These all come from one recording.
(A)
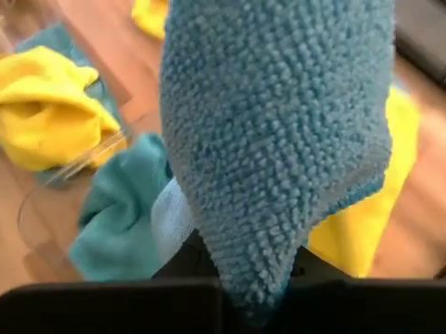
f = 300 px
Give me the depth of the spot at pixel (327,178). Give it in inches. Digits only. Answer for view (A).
2.7
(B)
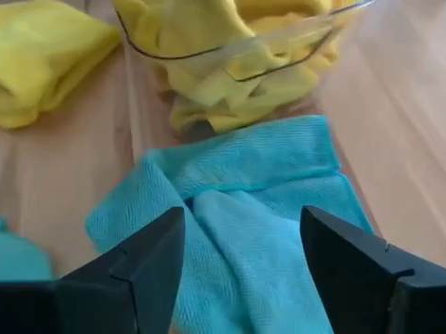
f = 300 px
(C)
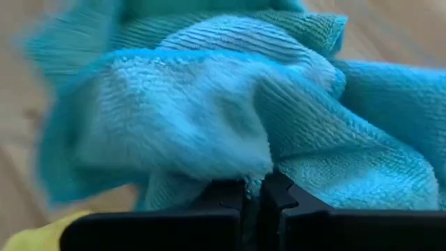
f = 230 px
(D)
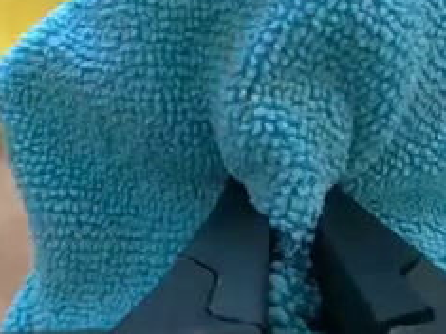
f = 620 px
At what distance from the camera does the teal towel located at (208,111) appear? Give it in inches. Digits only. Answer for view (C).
3.6
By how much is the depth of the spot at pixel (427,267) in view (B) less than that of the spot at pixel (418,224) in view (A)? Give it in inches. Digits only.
11.5
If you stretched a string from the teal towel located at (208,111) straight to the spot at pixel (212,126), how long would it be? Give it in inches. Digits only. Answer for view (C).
0.3
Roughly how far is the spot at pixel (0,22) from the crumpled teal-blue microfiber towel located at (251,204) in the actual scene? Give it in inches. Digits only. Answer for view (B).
13.0
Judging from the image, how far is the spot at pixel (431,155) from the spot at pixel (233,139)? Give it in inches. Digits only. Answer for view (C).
4.0
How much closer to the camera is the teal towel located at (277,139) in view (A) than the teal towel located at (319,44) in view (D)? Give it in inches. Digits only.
1.1
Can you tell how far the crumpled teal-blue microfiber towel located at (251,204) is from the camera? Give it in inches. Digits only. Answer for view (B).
8.0
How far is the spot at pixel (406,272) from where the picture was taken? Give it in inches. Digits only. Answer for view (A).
13.3
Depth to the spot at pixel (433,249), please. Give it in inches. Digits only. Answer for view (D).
4.2
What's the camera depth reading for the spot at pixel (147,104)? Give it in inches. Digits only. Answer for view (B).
11.3
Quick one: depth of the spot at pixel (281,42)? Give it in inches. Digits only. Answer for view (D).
3.6
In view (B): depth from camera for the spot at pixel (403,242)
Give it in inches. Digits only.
8.7
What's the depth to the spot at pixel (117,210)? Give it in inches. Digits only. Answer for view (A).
11.1
